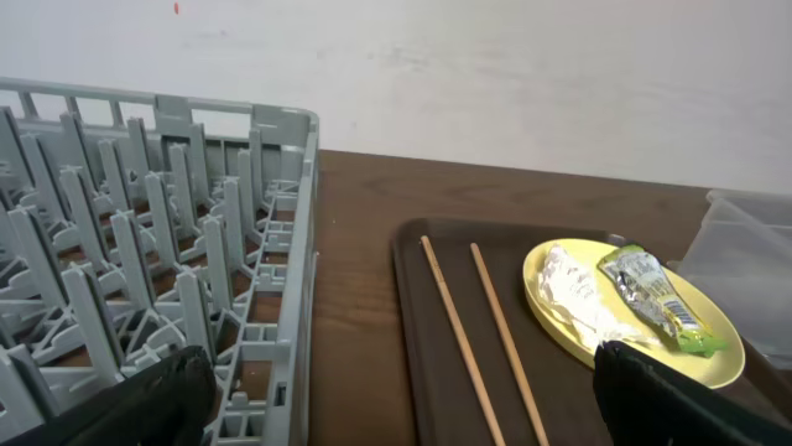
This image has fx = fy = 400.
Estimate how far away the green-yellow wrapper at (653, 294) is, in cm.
36.1
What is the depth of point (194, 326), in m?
0.222
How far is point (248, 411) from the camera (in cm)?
22.8
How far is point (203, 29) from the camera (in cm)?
50.6
